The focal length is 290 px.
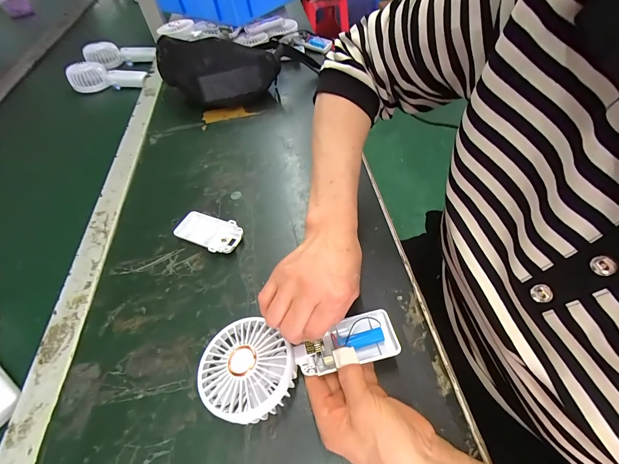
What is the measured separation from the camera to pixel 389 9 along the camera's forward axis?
26.9cm

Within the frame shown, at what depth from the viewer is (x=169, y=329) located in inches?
13.25

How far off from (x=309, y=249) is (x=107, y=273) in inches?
12.10

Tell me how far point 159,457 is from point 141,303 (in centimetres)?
16.7

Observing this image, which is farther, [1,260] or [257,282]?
[1,260]

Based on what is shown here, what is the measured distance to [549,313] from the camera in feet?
0.627

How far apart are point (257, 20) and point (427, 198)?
3.706 ft

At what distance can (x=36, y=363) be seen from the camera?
0.318 metres

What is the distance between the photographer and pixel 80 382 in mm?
307

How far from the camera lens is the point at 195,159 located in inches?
20.80

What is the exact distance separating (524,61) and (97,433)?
465mm

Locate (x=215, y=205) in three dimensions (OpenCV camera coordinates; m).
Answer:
(-0.147, -0.041, 0.453)

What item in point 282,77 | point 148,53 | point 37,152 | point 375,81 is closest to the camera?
point 375,81

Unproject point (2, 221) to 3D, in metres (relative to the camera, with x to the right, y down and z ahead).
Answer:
(-1.184, -0.040, 1.121)

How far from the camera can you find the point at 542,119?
0.614ft

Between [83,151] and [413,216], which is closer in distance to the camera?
[83,151]

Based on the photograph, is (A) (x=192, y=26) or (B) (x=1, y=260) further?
(B) (x=1, y=260)

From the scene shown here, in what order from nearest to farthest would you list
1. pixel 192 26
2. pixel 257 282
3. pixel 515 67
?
pixel 515 67
pixel 257 282
pixel 192 26

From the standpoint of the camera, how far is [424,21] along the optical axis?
246mm

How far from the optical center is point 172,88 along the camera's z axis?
0.663 m

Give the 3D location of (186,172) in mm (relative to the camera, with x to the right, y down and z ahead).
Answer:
(-215, -104, 508)

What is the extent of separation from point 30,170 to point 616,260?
4.926 ft

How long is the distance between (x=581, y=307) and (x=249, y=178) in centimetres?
42.8
